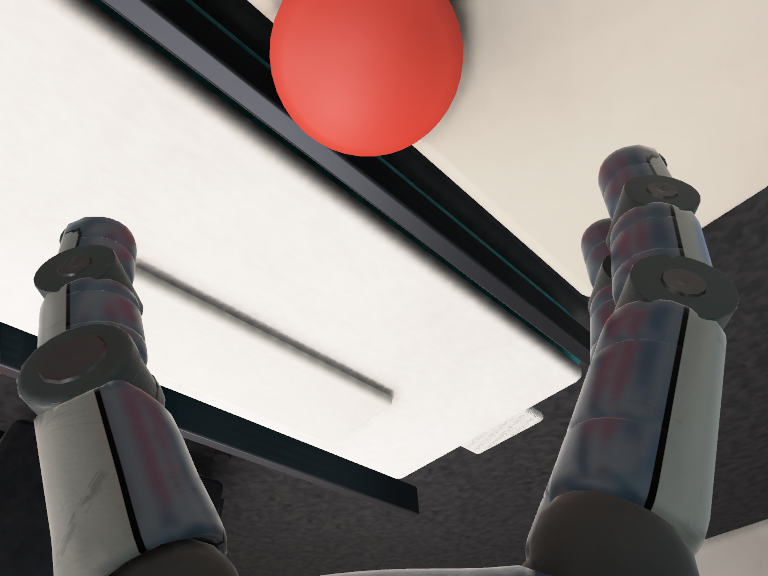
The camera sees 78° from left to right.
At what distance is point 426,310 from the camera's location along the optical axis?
2.588 feet

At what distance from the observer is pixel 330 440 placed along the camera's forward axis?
994 mm

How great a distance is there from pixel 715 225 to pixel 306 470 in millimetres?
1269

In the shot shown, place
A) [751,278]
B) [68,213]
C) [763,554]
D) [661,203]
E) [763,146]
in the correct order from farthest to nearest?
[763,554] > [751,278] > [68,213] > [763,146] > [661,203]

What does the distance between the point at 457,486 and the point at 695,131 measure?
2282 mm

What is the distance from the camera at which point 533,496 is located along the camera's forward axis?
2.39 metres

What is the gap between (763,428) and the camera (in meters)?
2.05

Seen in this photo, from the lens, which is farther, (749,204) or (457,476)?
(457,476)

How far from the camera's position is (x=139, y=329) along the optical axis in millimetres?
91

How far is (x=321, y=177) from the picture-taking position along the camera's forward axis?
63.6 centimetres

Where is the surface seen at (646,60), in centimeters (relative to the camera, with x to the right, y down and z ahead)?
(13.1, -11.3, 23.5)

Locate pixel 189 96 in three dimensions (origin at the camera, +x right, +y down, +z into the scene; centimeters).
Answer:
(-22.4, -22.1, 54.4)

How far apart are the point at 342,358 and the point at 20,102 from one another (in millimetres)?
578

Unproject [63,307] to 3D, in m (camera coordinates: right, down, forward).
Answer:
(-0.059, 0.004, 0.087)

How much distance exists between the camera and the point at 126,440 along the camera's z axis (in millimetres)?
65

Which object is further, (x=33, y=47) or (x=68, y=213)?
(x=68, y=213)

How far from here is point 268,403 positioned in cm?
89.7

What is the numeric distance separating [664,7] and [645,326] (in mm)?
226

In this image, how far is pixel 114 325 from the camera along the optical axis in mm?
83

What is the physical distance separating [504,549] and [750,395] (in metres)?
1.69

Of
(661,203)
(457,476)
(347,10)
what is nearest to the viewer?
(661,203)

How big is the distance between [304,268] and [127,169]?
0.870ft

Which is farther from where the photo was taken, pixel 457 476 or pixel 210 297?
pixel 457 476
